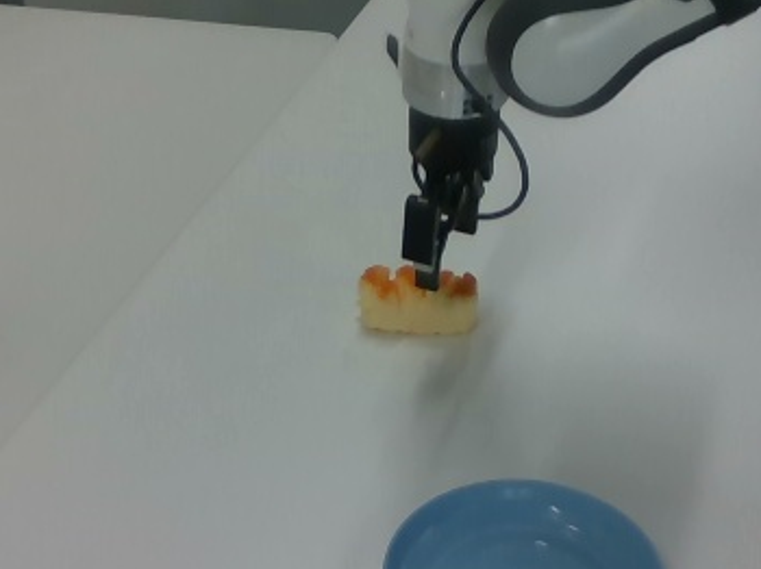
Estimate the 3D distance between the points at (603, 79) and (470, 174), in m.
0.240
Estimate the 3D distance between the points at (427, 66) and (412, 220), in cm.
13.0
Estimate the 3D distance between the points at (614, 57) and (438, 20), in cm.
15.9
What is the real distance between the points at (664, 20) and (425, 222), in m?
0.275
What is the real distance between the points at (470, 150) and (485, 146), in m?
0.015
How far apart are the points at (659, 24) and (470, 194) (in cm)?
33.4
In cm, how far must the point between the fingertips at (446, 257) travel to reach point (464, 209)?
4.9
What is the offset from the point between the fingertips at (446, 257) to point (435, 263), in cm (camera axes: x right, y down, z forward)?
-1.5, 0.9, -5.6
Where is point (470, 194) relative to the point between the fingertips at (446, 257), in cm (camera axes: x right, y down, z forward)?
2.2, -5.7, 0.2
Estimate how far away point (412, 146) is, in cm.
109.2
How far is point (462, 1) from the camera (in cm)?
97.5
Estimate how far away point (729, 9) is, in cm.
86.3
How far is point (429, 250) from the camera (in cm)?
109.1
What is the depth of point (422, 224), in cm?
108.7
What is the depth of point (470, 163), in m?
1.077
